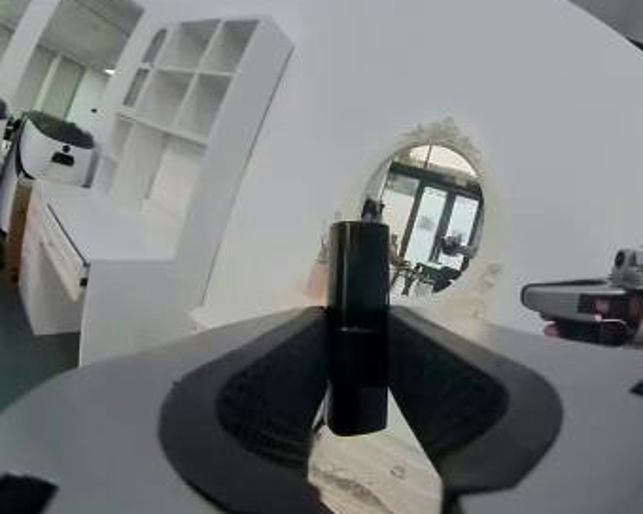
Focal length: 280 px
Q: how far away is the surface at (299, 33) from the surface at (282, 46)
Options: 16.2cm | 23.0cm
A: 16.2cm
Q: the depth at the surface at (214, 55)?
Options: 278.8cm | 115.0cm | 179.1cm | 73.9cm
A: 115.0cm
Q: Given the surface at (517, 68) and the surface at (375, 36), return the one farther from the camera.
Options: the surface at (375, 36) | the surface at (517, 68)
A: the surface at (375, 36)
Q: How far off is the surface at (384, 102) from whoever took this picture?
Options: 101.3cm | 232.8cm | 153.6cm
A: 101.3cm
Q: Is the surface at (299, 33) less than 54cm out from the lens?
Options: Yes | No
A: No
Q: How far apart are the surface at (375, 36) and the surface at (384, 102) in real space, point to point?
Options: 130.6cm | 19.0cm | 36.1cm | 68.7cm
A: 36.1cm
